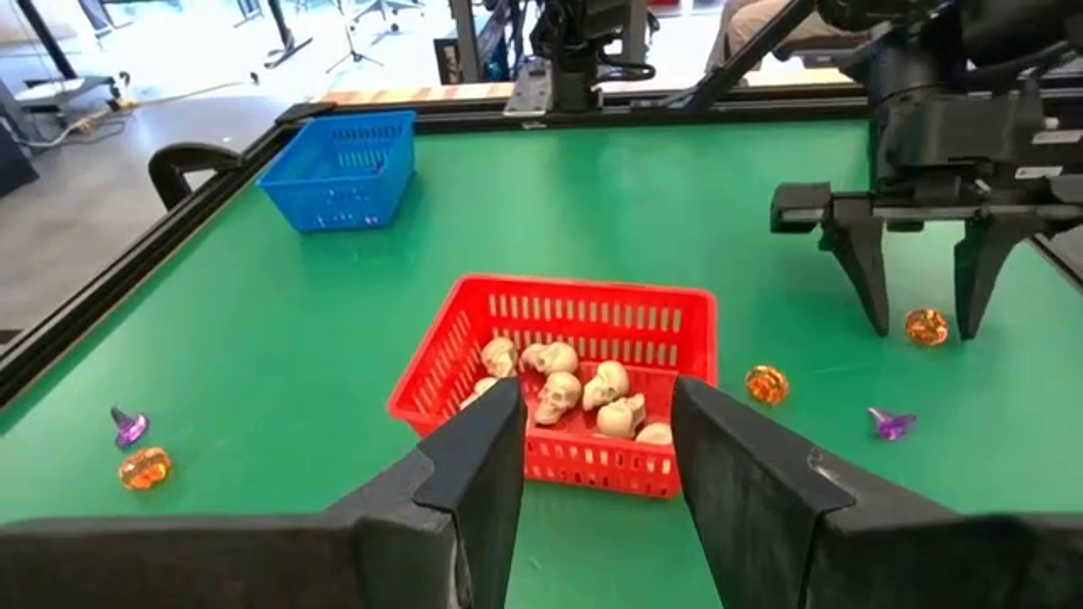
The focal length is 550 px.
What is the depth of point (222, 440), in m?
0.31
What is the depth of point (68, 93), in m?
2.93
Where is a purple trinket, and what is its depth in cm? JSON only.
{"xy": [892, 423], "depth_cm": 28.8}
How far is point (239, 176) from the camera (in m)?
0.59
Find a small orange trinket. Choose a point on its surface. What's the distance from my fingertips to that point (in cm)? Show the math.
Where the fingertips would meet: pixel (598, 406), depth ≈ 11.0 cm
Small orange trinket: pixel (765, 381), depth ≈ 31.0 cm
Forward = object depth - fingertip depth = 31.0 - 11.0 = 20.0 cm
Right of the fingertips ≈ 11.4 cm
Down from the fingertips ≈ 2.1 cm
Total distance = √(forward² + right² + down²) = √(20.0² + 11.4² + 2.1²) = 23.1 cm
